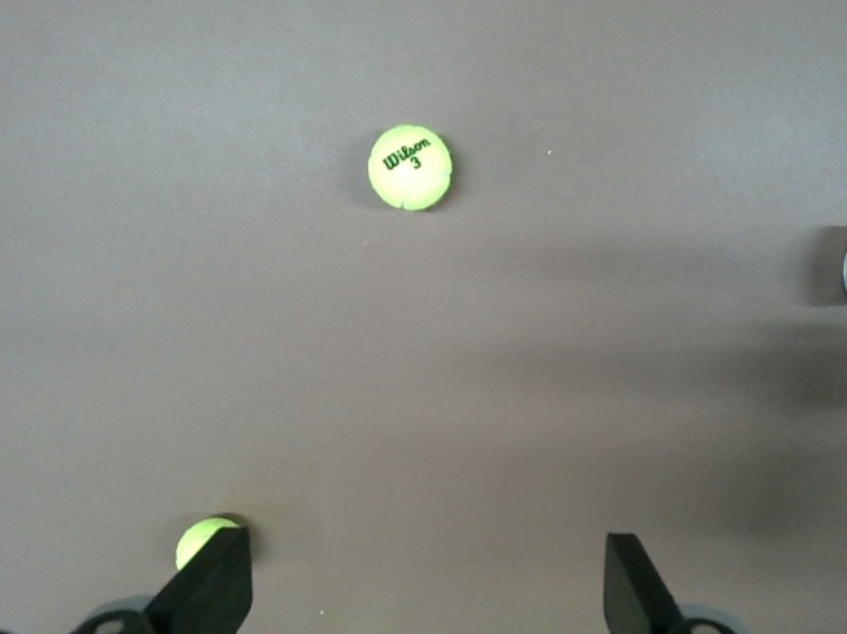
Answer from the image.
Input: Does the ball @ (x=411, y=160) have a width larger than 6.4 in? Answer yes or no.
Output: no
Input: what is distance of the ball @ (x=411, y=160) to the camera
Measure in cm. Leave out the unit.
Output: 47.4
